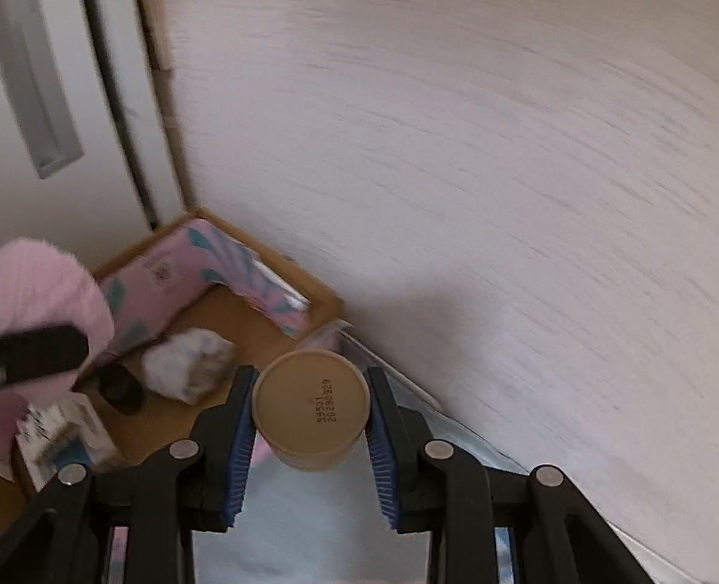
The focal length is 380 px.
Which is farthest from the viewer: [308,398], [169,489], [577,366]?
[577,366]

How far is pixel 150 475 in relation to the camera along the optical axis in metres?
0.061

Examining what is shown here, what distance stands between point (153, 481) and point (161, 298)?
306mm

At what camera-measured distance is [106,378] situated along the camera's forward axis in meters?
0.275

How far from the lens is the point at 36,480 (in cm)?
19.3

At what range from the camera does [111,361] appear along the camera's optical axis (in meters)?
0.305

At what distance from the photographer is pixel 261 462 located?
270 mm

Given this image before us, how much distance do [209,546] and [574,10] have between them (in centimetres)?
37.3

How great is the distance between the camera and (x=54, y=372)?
0.368 feet

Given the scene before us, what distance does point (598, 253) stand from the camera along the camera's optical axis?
146 mm

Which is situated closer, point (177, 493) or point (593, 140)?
point (177, 493)

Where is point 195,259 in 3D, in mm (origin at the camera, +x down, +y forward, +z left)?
(-31, 337, 156)

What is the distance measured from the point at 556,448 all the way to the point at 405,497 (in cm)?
21.6

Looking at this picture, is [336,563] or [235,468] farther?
[336,563]

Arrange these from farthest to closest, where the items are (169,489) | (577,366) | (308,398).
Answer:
(577,366) → (308,398) → (169,489)

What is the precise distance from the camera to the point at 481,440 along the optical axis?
27.4 cm

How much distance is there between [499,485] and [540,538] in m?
0.018

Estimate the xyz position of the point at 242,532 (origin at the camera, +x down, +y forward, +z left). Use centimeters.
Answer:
(18.3, 23.2, 8.0)

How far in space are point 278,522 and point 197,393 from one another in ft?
0.417

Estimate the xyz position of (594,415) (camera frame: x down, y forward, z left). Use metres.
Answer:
(0.075, 0.189, -0.146)

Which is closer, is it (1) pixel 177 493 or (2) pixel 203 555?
(1) pixel 177 493

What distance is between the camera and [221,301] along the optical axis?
1.193ft
